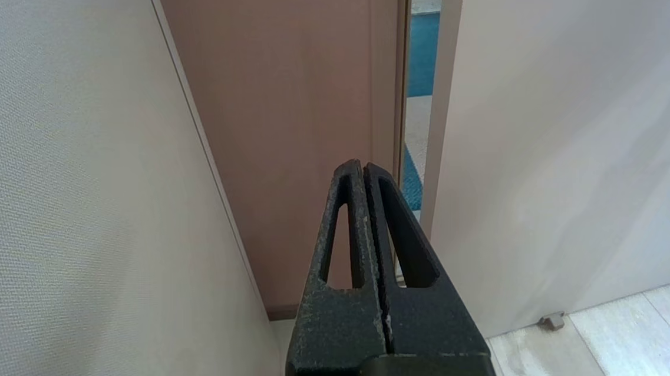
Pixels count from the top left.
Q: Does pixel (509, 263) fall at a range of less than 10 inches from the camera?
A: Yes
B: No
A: B
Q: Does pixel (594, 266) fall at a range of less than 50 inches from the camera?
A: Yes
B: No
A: A
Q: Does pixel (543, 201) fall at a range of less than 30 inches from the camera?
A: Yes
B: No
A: A
